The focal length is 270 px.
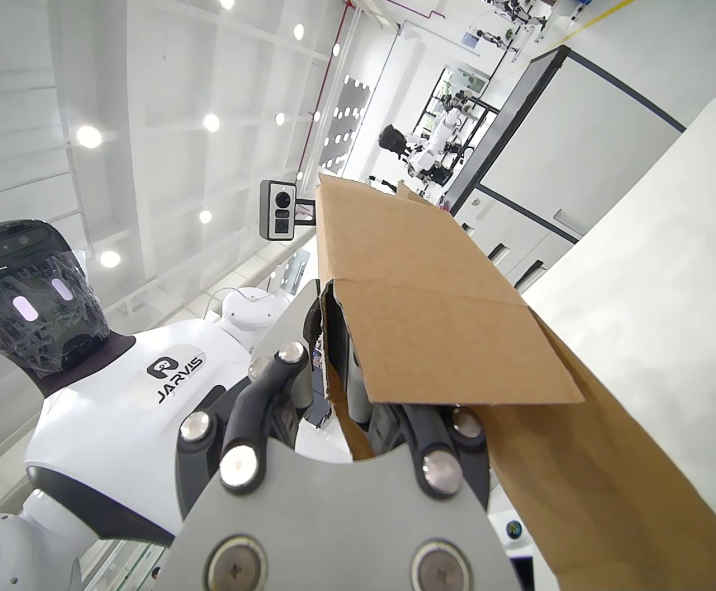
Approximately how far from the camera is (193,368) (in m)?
0.35

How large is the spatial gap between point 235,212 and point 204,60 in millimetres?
2586

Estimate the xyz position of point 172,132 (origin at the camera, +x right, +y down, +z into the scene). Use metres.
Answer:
(-2.465, -2.254, 3.783)

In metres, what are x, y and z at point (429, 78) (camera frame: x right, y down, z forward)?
(1.864, -4.581, 5.596)

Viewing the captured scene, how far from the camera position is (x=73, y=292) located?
0.38 m

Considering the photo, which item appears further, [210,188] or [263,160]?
[263,160]

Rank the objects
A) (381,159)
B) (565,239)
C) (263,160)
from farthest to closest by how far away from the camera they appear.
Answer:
(381,159), (263,160), (565,239)

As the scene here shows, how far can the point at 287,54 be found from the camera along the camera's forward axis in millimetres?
5073

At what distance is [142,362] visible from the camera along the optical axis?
34.7 centimetres

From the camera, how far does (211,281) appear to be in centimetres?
564.1

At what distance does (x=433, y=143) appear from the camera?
1.71m

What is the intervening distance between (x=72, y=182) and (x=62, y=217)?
0.42m

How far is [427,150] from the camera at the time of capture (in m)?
1.73

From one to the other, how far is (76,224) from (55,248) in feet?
12.88

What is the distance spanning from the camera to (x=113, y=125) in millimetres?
3072

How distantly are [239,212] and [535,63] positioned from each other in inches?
230.20

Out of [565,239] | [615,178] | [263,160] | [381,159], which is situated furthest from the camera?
[381,159]

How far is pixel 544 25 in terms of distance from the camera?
146.12 inches

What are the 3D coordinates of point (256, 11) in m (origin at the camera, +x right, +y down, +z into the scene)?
(-1.395, -4.492, 4.057)

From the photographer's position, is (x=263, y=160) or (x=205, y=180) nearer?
(x=205, y=180)

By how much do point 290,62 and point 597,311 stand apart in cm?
691.6

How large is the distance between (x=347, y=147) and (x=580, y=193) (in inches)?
270.44

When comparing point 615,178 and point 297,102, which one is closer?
point 615,178
